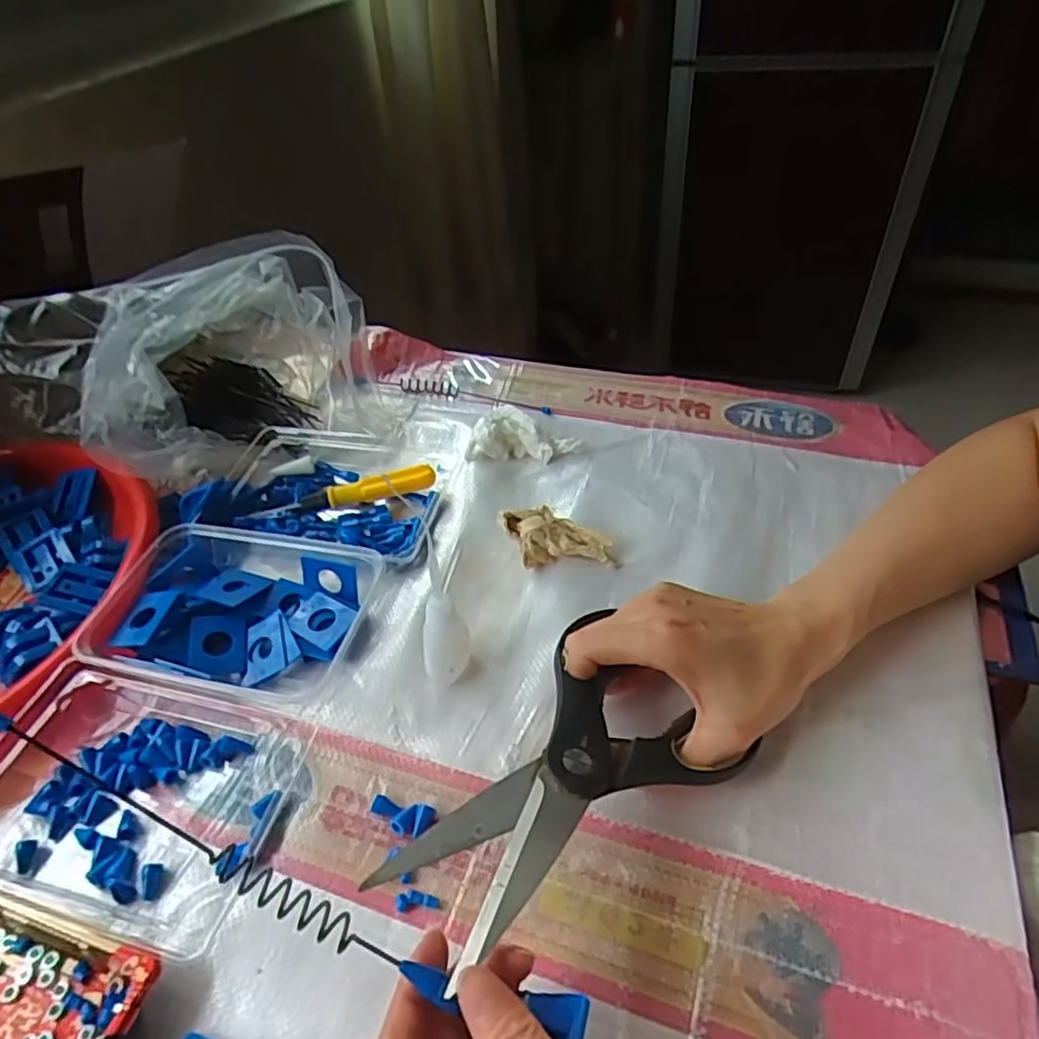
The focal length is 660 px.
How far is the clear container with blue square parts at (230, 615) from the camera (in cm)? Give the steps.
Opposite edges: (79, 654), (384, 565)
Physical size across the line of sight ≈ 20.7 cm
Apparent size = √((384 - 79)² + (654 - 565)²) = 318 px
Depth = focal length × physical size / apparent size = 660 × 20.7 / 318 = 43.0 cm
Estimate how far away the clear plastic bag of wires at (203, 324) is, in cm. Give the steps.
Opposite edges: (81, 390), (356, 390)
Physical size across the line of sight ≈ 22.8 cm
Apparent size = 356 - 81 = 275 px
Depth = focal length × physical size / apparent size = 660 × 22.8 / 275 = 54.7 cm
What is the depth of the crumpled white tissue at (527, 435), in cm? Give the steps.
Opposite edges: (469, 439), (578, 443)
Physical size across the line of sight ≈ 8.8 cm
Apparent size = √((578 - 469)² + (443 - 439)²) = 109 px
Depth = focal length × physical size / apparent size = 660 × 8.8 / 109 = 53.3 cm
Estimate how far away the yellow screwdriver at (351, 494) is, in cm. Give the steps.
Opposite edges: (244, 517), (436, 473)
Physical size across the line of sight ≈ 14.8 cm
Apparent size = √((436 - 244)² + (517 - 473)²) = 197 px
Depth = focal length × physical size / apparent size = 660 × 14.8 / 197 = 49.6 cm
